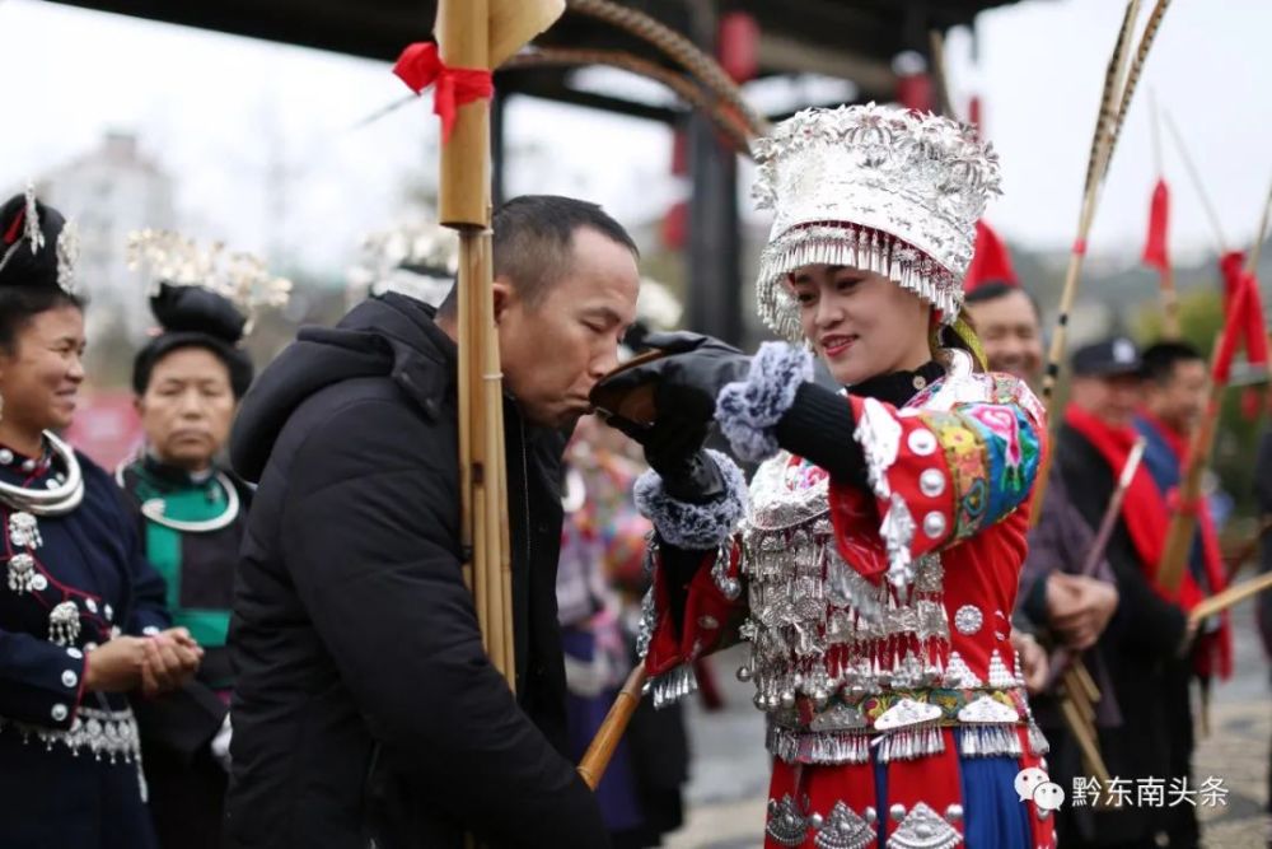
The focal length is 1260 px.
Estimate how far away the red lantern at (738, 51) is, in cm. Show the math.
Edges: (741, 11), (738, 83)
Real span ≈ 39.8 cm
Apparent span = √((741 − 738)² + (83 − 11)²) = 72 px
Depth = focal length × real span / apparent span = 1260 × 39.8 / 72 = 696.5 cm
